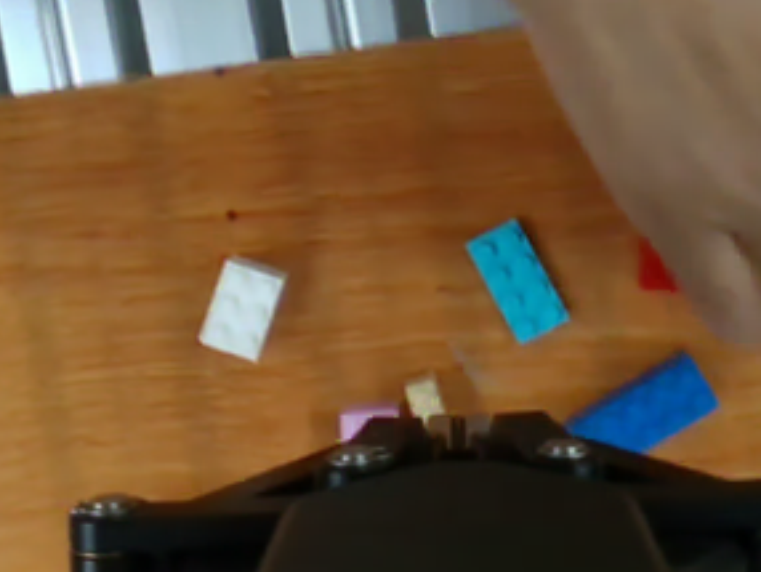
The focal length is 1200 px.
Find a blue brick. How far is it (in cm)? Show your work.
Pixel: (514, 272)
Edges: (491, 233), (544, 331)
Span in the image = √((544 − 491)² + (331 − 233)²) = 111 px
Real span ≈ 3.2 cm
Depth = focal length × real span ÷ span in the image = 1200 × 3.2 ÷ 111 = 34.6 cm
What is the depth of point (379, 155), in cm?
33.9
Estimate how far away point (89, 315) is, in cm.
34.5
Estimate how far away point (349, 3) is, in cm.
33.7
